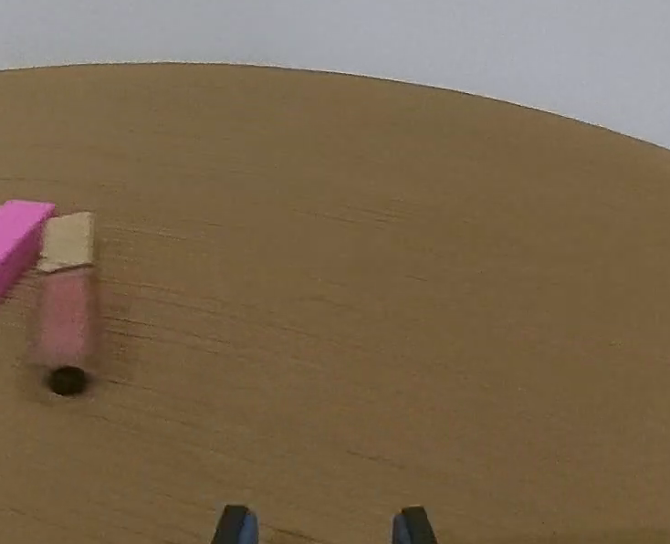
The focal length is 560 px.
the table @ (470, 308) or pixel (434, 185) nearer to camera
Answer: the table @ (470, 308)
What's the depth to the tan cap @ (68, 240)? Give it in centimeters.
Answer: 20.0 cm
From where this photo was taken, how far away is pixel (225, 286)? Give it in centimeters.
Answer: 20.5 cm
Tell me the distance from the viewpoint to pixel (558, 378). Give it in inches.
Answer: 7.1 in
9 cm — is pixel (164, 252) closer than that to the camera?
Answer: no
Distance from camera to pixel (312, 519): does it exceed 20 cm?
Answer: no
